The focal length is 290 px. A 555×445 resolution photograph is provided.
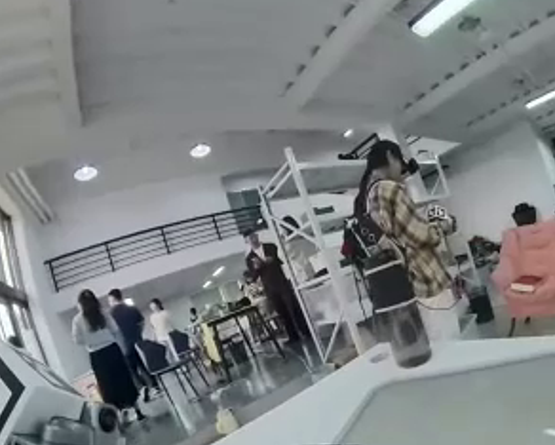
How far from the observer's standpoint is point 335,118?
349.7 cm

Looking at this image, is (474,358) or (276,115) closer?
(474,358)

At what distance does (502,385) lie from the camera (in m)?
0.289

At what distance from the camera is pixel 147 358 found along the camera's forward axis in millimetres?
3137

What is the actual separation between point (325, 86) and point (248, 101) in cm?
89.7

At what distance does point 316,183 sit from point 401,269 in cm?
231.6

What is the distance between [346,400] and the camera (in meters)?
0.486

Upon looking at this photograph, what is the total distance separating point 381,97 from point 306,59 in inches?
55.83

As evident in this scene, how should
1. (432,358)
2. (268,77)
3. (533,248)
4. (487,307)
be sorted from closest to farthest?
(432,358), (533,248), (487,307), (268,77)

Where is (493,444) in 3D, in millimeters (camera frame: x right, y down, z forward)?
(232, 234, 194)

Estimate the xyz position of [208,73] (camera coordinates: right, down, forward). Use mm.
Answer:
(-633, -1322, 2602)

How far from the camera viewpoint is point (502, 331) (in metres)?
1.860

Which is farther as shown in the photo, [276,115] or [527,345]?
[276,115]

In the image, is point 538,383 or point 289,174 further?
point 289,174

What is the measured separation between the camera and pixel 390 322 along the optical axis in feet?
1.748

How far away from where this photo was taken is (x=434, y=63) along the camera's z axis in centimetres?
308.7

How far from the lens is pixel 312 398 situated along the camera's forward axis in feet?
1.841

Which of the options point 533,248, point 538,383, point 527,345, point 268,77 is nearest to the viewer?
point 538,383

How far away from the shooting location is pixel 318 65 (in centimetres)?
267.0

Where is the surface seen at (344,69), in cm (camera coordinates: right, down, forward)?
(64.4, -165.7, 301.8)

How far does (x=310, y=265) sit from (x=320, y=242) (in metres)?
0.507

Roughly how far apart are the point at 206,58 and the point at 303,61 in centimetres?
89.5

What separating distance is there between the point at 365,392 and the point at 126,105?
2926 mm
